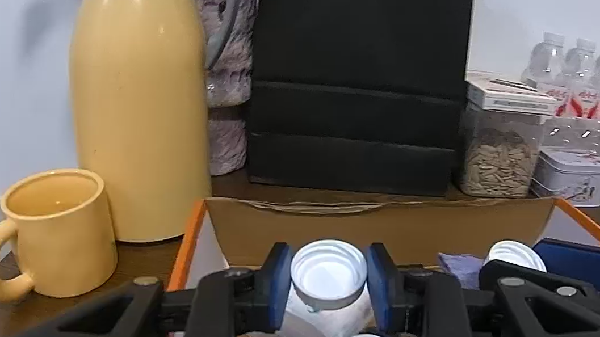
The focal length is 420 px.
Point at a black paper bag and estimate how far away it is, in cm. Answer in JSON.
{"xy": [361, 62], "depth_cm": 48.2}
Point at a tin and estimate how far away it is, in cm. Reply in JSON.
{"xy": [572, 178], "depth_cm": 49.6}
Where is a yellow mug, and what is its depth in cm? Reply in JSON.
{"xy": [55, 241], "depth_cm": 26.3}
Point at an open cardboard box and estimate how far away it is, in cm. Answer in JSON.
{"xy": [378, 218], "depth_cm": 34.2}
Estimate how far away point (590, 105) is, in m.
0.548
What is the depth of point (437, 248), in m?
0.361
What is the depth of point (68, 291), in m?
0.279
